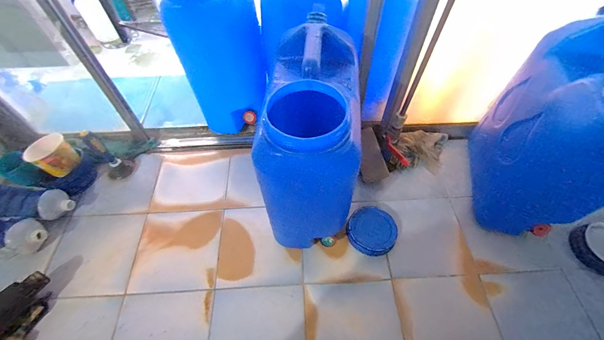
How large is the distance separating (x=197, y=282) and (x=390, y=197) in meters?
0.521

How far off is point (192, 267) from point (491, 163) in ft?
2.453

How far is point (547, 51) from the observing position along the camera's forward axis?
55.3cm

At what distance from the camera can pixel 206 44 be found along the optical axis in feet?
2.109

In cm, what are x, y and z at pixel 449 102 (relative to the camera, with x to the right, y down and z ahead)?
(40.4, -18.4, 76.6)

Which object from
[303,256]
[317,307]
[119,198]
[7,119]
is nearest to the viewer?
[317,307]

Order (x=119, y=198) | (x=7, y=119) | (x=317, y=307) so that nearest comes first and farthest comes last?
(x=317, y=307), (x=119, y=198), (x=7, y=119)

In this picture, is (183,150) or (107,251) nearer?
(107,251)

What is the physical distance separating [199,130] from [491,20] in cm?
83.0

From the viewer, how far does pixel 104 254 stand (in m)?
0.685

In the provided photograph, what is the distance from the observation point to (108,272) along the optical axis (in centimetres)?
65.9

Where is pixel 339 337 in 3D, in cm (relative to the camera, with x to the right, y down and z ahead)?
(7.8, 34.5, 57.6)

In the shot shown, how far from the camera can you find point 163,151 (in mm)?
874

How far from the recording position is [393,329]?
23.04 inches

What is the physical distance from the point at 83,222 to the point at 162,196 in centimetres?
20.0

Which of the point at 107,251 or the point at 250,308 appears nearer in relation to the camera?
the point at 250,308

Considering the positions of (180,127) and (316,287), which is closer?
(316,287)

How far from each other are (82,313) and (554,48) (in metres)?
1.110

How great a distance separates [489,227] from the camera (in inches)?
27.06

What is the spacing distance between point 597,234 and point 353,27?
708mm

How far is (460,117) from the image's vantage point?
2.580 ft

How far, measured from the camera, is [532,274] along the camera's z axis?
645mm

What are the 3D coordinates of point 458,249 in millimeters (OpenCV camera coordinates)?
(378, 192, 671)
